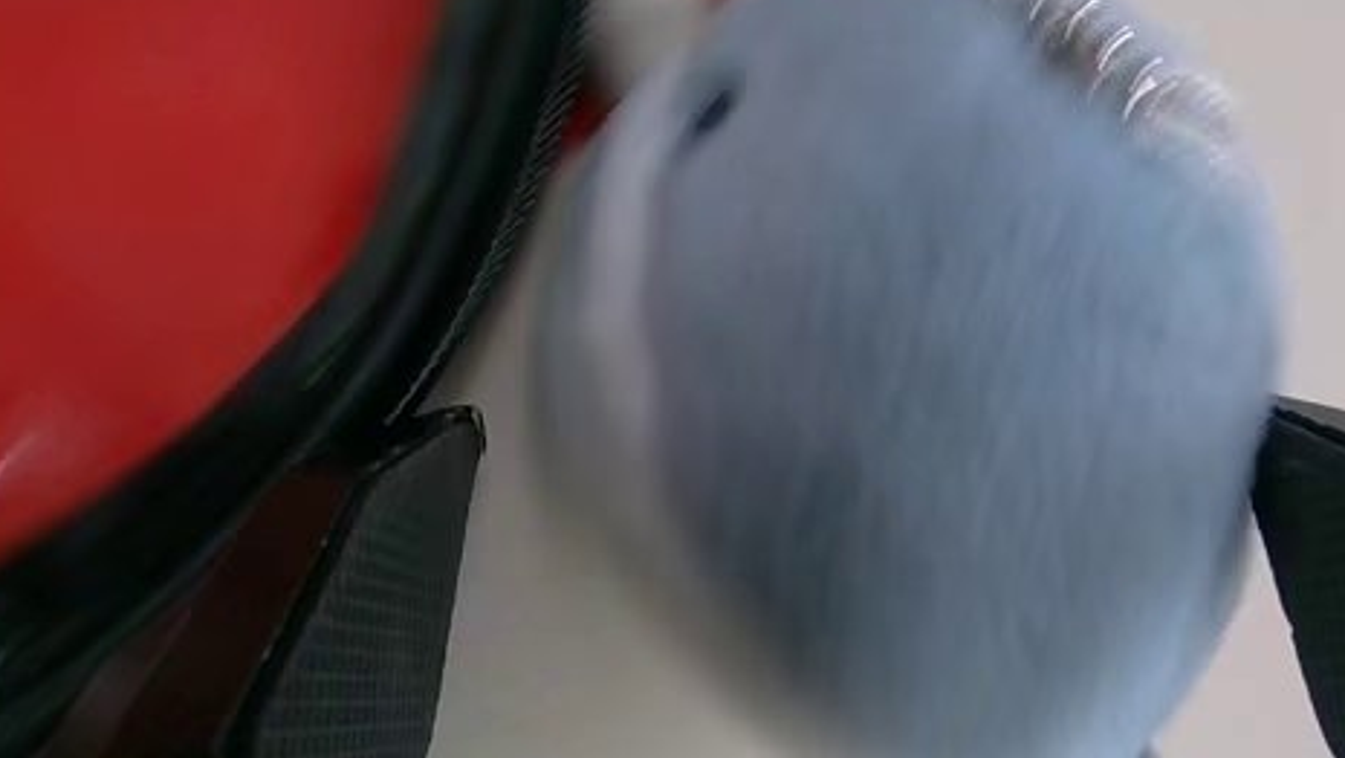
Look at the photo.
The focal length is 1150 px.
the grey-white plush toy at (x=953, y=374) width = 0.062 m
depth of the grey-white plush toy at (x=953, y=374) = 0.085 m
